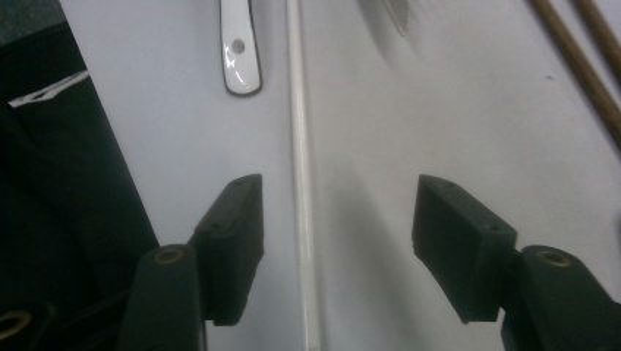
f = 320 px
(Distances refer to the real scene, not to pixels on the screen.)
What's the length of the vector from the spot at (232, 27) to the spot at (268, 66)? No need to be exact.
About 0.02 metres
what depth is the spot at (454, 237) at
No need to be exact.
About 0.08 metres
Depth estimate for the spot at (617, 154), please. No need to be exact.
About 0.14 metres
camera to the spot at (268, 66) distance pls
No need to be exact.
About 0.15 metres
The spot at (38, 24) is it farther from camera than the spot at (44, 255)? Yes or no?
Yes
